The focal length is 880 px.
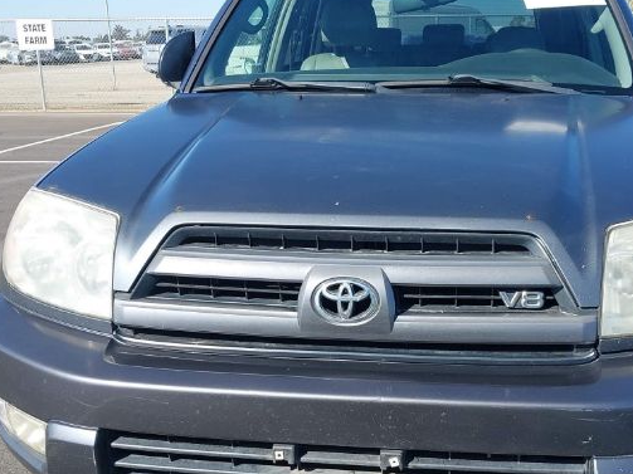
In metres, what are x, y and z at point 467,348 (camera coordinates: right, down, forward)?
(0.35, 0.26, 2.00)

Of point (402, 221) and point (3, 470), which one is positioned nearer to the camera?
point (402, 221)

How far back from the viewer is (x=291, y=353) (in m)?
2.06

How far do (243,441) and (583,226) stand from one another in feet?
3.06

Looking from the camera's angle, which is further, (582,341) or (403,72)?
(403,72)

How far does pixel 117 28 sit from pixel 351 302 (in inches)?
970

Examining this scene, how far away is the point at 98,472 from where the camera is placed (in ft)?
6.89

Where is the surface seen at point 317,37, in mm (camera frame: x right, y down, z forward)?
(8, -839, 3719)

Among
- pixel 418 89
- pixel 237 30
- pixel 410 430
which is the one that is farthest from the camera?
pixel 237 30

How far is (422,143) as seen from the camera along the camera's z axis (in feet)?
7.96

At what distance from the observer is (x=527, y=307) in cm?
199

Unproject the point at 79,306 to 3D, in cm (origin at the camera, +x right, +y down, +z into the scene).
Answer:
(-58, 17, 224)

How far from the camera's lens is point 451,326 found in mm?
1980

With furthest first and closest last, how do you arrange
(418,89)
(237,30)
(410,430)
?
(237,30) > (418,89) > (410,430)

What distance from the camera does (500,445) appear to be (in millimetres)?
1873

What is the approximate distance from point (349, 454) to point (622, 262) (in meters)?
0.78

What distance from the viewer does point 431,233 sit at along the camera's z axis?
2.01m

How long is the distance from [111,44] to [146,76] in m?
8.63

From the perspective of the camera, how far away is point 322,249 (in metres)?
2.08

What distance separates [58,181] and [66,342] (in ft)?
1.66

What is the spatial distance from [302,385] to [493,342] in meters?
0.44

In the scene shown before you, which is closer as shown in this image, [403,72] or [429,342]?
[429,342]

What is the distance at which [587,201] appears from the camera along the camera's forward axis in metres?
2.09
